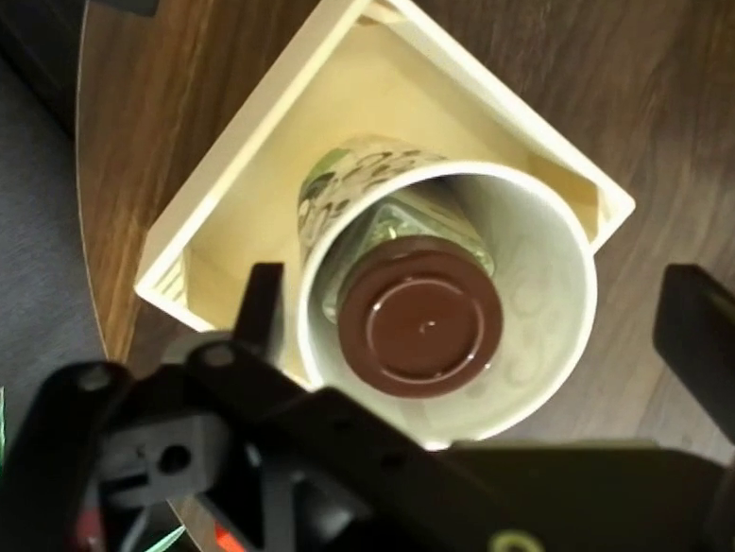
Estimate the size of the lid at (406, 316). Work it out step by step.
Physical size ≈ 4.3 cm
Edges: (338, 316), (501, 316)
Apparent size = 501 - 338 = 163 px
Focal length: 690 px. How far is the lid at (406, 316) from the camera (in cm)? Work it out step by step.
Distance = focal length · physical size / apparent size = 690 · 4.3 / 163 = 18.2 cm
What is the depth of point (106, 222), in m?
0.289
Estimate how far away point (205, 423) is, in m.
0.112
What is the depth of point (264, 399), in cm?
10.1
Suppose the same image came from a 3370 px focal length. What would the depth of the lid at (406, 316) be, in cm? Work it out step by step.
Distance = focal length · physical size / apparent size = 3370 · 4.3 / 163 = 88.9 cm
